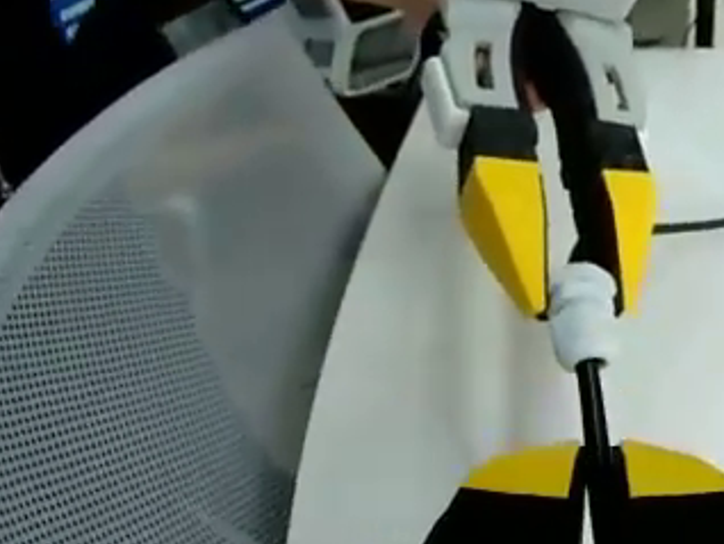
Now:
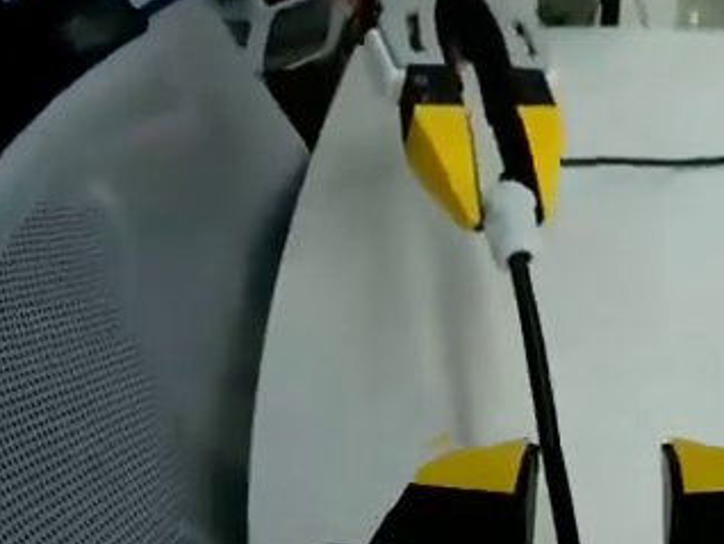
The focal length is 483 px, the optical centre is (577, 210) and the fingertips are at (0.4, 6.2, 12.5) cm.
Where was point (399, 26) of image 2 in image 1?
[466, 58]
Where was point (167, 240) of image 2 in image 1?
[232, 255]
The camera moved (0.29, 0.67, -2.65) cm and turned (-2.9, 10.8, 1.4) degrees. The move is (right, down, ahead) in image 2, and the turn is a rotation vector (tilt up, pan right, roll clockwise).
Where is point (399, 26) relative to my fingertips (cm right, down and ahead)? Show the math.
Match in image 1: (466, 58)
Lens distortion: too large to triangulate
Depth ≈ 18.6 cm
Right of the camera ≈ -7.6 cm
Down from the camera ≈ -7.9 cm
From the fingertips = (right, down, depth) - fingertips = (-7.6, -7.9, 18.6) - (0.4, 6.2, 12.5) = (-8.0, -14.1, 6.1) cm
Between the fingers? no
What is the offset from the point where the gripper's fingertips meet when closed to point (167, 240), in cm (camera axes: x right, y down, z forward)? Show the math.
Match in image 1: (232, 255)
Lens distortion: too large to triangulate
Depth ≈ 20.7 cm
Right of the camera ≈ -24.1 cm
Down from the camera ≈ 1.8 cm
From the fingertips = (right, down, depth) - fingertips = (-24.1, 1.8, 20.7) - (0.4, 6.2, 12.5) = (-24.5, -4.4, 8.2) cm
Between the fingers? no
